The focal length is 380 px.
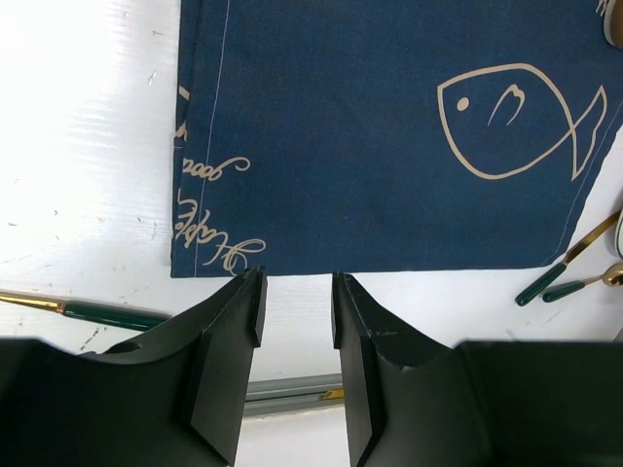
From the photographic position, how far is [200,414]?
0.074 meters

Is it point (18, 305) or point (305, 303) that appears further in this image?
point (305, 303)

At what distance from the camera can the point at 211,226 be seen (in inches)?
11.61

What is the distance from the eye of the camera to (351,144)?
12.21 inches

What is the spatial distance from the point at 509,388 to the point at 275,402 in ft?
1.407

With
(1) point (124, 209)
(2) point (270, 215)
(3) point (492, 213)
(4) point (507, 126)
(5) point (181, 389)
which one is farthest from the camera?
(3) point (492, 213)

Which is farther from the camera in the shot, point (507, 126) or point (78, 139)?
point (507, 126)

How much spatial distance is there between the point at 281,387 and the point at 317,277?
0.461 ft

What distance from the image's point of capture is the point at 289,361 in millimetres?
400

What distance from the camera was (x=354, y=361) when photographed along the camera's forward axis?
0.092m

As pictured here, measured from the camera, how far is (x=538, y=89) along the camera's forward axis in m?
0.359

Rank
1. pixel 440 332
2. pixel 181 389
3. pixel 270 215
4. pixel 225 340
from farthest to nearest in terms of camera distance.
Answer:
pixel 440 332 → pixel 270 215 → pixel 225 340 → pixel 181 389

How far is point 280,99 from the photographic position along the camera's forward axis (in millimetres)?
273

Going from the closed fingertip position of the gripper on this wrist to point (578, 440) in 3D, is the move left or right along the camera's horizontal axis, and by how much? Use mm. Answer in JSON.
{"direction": "right", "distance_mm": 27}

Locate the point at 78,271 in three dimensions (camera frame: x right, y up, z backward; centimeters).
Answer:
(-17.0, -2.5, -27.6)

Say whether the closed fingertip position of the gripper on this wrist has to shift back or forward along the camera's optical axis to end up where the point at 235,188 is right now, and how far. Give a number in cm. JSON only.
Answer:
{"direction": "forward", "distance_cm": 14.0}

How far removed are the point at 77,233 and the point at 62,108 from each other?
0.274 feet

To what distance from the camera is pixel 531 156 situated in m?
0.393

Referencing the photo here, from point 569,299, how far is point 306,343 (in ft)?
1.391

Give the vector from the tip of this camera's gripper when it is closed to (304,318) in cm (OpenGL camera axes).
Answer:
(-0.1, -6.4, -23.0)

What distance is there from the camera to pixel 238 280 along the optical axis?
0.130 metres

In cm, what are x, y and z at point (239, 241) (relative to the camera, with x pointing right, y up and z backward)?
(-5.8, -0.4, -31.1)

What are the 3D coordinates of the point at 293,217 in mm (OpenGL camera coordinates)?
(-15, 16, -320)

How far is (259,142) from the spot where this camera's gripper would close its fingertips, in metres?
0.160

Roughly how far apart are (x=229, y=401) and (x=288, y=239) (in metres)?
0.231

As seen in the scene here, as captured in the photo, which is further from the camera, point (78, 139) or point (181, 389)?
point (78, 139)

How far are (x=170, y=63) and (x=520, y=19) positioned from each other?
285mm
